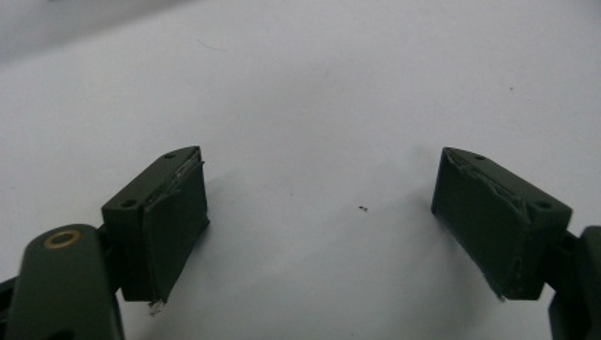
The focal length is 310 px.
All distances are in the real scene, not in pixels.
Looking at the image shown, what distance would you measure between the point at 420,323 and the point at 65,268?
88mm

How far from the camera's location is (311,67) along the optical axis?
13.1 centimetres

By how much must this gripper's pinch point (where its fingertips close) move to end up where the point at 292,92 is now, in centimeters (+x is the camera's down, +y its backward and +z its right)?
(-3.8, -1.2, -1.3)

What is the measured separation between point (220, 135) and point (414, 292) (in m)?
0.085

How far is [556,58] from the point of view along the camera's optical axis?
0.137 meters

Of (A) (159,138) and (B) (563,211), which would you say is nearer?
(B) (563,211)

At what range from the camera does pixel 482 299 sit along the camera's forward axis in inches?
3.61

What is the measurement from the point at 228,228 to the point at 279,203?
0.019 m

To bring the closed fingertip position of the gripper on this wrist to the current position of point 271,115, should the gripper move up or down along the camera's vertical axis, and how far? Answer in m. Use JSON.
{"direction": "up", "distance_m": 0.028}

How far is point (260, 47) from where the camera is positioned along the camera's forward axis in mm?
136

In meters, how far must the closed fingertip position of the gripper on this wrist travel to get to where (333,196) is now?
0.008

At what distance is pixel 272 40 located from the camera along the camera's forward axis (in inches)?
5.43

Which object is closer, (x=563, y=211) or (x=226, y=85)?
(x=563, y=211)

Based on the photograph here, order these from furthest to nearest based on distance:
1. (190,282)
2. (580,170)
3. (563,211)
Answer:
1. (580,170)
2. (190,282)
3. (563,211)

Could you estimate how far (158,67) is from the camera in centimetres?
12.9

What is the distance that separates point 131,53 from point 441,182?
0.134 m

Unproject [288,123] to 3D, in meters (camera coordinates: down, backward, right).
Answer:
(-0.017, -0.118, -0.004)

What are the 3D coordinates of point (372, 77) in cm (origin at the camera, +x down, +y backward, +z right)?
(-3.9, -13.0, 3.1)

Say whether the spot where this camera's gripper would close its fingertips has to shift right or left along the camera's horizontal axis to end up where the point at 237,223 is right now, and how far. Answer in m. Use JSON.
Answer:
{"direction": "left", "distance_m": 0.031}

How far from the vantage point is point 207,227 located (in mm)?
100

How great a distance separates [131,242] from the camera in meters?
0.062

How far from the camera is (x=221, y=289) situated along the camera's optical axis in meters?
0.091

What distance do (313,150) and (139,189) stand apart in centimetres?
6.2

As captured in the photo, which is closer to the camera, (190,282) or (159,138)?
(190,282)

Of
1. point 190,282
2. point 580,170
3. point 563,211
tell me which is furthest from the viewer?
point 580,170

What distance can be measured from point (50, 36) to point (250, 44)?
0.294 ft

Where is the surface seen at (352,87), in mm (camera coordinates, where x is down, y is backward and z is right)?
(-34, -127, 22)
